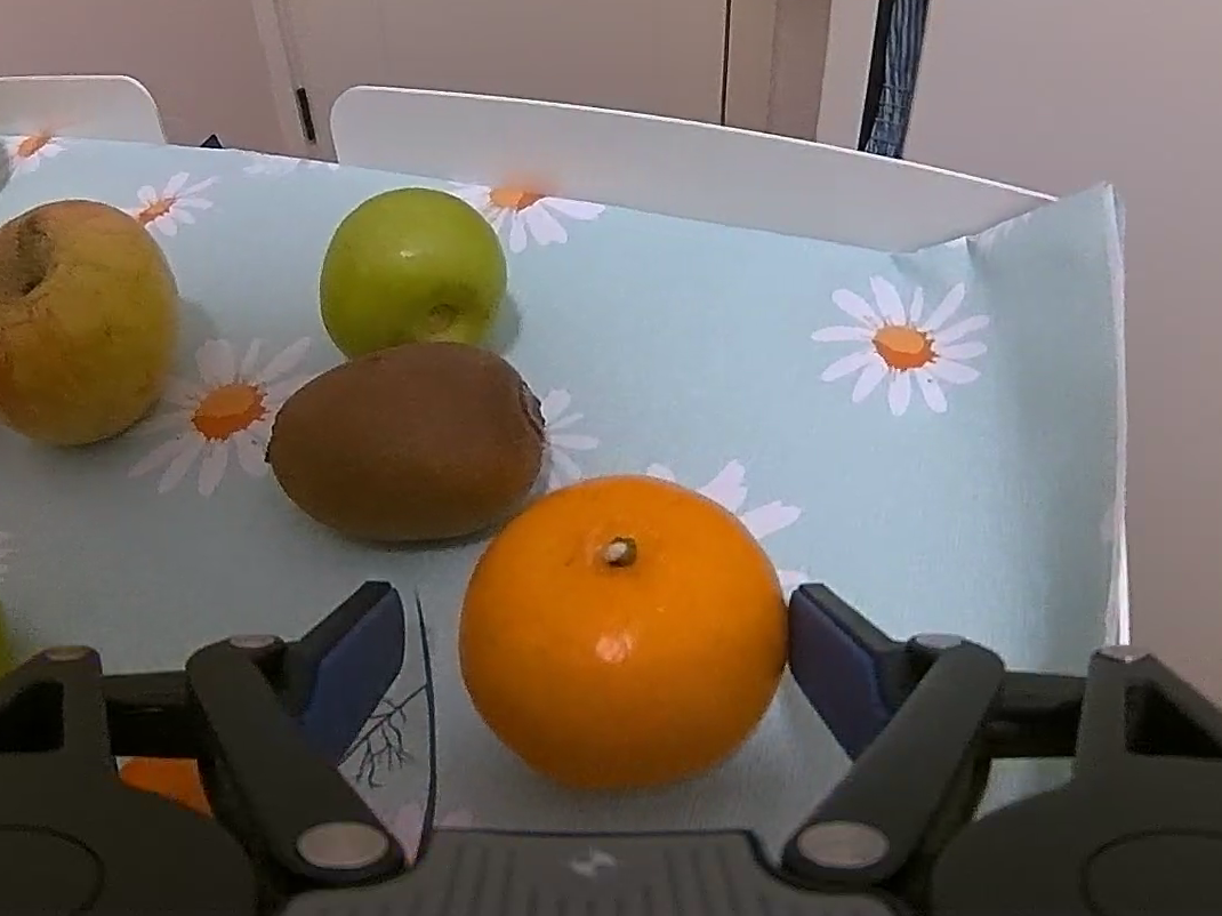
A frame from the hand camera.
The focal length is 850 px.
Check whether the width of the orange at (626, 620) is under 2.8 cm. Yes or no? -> no
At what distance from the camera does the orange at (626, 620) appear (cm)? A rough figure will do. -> 12 cm
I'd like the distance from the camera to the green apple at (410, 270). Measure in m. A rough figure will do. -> 0.22 m
